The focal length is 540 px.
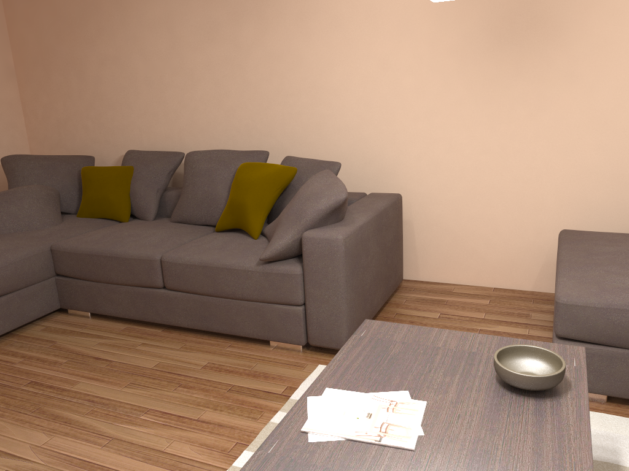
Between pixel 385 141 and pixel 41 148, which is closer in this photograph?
pixel 385 141

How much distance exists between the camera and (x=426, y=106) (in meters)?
4.03

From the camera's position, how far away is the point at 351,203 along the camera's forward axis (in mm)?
3974

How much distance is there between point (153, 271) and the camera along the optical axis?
11.8 feet

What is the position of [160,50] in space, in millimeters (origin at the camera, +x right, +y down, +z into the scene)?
(-1367, -1646, 4841)

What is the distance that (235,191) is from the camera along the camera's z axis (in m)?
3.83

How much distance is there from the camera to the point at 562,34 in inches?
140

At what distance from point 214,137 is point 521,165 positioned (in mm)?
2583

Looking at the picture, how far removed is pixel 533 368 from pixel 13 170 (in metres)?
4.56

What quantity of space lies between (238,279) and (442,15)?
2324 mm

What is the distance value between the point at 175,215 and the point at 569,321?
299 cm

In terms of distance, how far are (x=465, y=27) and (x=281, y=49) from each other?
1446 mm

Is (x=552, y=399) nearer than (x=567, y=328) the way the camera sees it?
Yes

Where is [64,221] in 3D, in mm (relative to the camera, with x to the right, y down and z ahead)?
(-2076, -120, 4529)

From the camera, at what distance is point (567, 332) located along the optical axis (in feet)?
8.49

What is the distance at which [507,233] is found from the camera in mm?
4026

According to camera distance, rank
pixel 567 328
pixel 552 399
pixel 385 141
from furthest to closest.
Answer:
pixel 385 141 → pixel 567 328 → pixel 552 399

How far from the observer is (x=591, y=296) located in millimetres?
2532

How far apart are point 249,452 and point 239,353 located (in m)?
0.98

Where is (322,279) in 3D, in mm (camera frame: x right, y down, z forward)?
(47, 249, 3086)

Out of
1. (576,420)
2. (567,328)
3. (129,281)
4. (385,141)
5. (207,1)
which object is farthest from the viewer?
(207,1)

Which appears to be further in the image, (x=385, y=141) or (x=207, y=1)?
(x=207, y=1)

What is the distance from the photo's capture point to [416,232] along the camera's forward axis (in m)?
4.31
